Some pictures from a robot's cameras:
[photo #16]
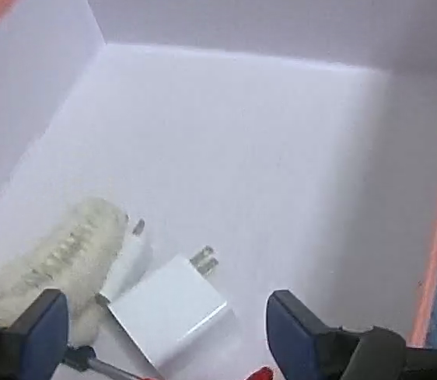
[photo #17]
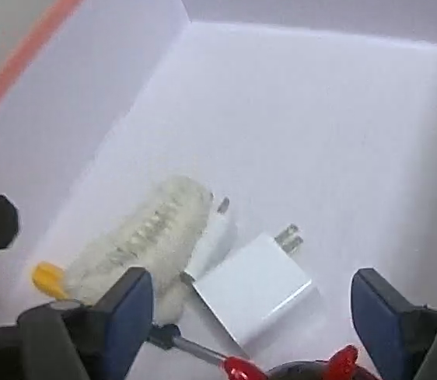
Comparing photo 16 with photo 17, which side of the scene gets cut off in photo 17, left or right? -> right
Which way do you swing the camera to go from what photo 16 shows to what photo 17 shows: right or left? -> left
